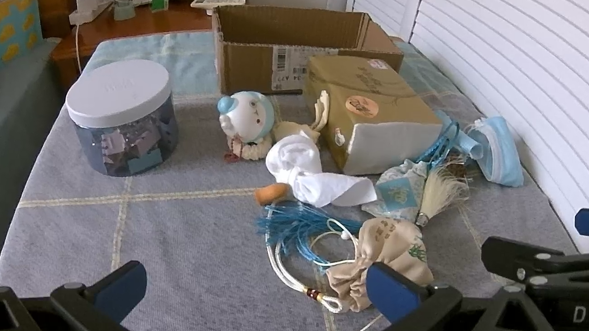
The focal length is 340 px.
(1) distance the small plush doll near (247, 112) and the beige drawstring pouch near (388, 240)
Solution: About 152 mm, straight-line.
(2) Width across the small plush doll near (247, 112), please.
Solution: About 46 mm across.
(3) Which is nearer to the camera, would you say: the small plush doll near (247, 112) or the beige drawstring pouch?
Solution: The beige drawstring pouch is in front.
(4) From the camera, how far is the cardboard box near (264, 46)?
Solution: About 341 mm from the camera.
